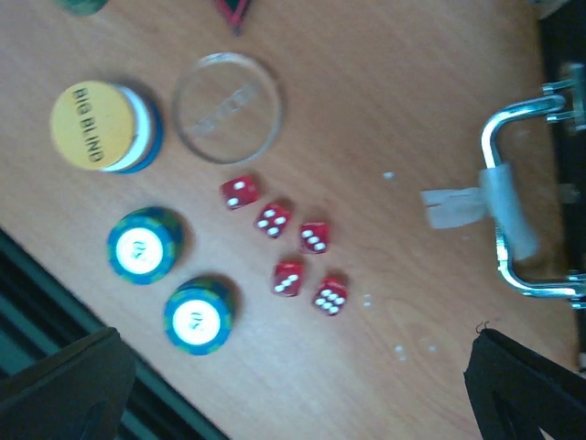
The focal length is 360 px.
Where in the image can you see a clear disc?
[227, 107]

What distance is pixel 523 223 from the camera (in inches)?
7.51

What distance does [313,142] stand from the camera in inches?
8.14

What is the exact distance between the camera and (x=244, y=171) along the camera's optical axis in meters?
0.211

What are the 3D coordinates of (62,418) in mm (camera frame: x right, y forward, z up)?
(-44, 68, -38)

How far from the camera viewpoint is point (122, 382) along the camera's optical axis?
89 mm

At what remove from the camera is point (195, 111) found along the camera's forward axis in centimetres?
20.9

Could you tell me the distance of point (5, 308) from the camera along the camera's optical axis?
228 millimetres

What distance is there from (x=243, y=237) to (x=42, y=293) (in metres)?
0.138

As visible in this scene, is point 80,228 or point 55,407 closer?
point 55,407

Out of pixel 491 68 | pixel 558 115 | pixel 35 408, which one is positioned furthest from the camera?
pixel 491 68

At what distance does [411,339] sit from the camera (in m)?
0.213

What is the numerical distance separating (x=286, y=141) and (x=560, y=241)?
16.6 cm

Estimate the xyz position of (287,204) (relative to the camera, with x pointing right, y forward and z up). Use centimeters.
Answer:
(-0.3, 21.1, 0.9)

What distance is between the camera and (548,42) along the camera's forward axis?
18.3 centimetres

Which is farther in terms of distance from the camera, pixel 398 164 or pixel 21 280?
pixel 21 280

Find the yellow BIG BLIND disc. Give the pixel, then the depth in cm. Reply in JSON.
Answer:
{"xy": [96, 124], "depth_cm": 19.4}

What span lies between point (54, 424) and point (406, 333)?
0.614ft
